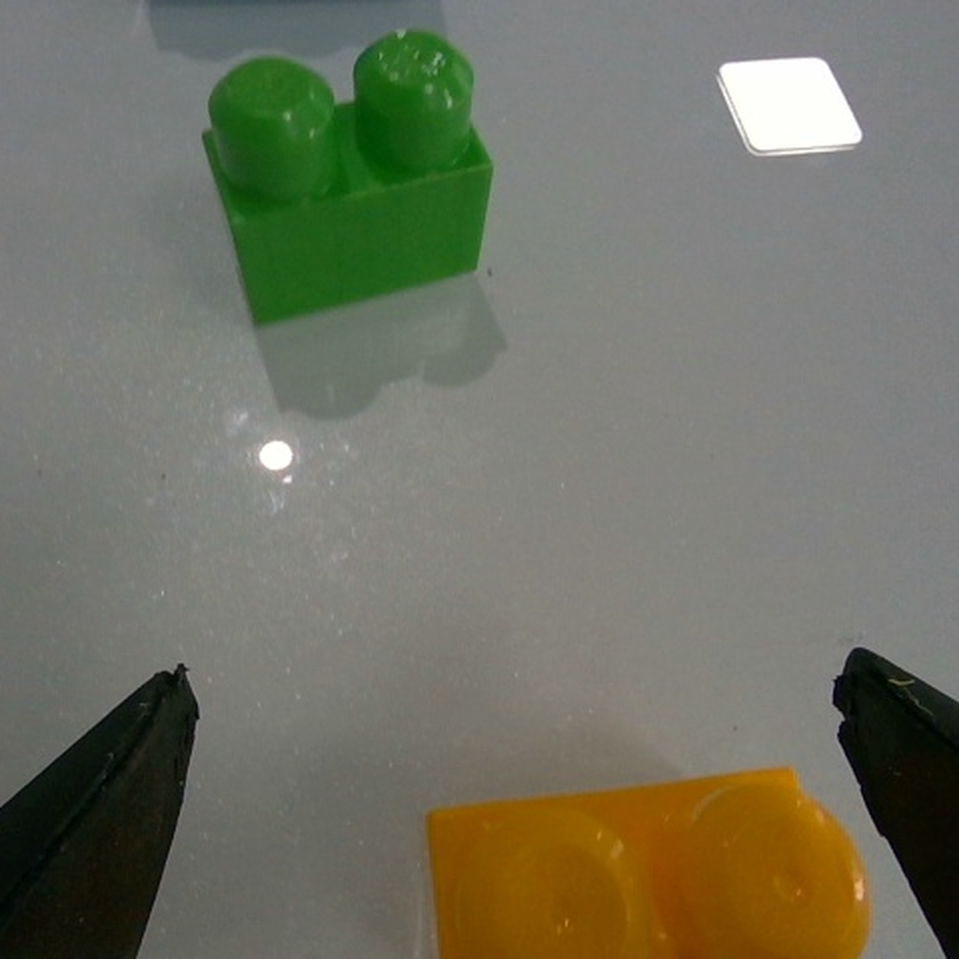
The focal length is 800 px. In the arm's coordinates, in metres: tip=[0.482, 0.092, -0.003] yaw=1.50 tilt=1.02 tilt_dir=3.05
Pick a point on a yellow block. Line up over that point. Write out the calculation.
Yellow block: at (722, 868)
Where the gripper would land: (439, 759)
Offset right in the image ~ 0.033 m
Offset up in the image ~ -0.024 m
Image right, in the arm's axes = (cos(yaw), sin(yaw)) = (cos(1.50), sin(1.50)) = (0.071, 0.997)
Image up, in the arm's axes = (-sin(yaw), cos(yaw)) = (-0.997, 0.071)
Move = offset right * image right + offset up * image up = 0.033 * (0.071, 0.997) + (-0.024) * (-0.997, 0.071) = (0.026, 0.031) m
Goal = tip + move = (0.482, 0.092) + (0.026, 0.031) = (0.508, 0.123) m
Length of the move = sqrt(0.026**2 + 0.031**2) = 0.040 m
Lined up before the move (within 0.02 m)? 0.040 >= 0.02, so no
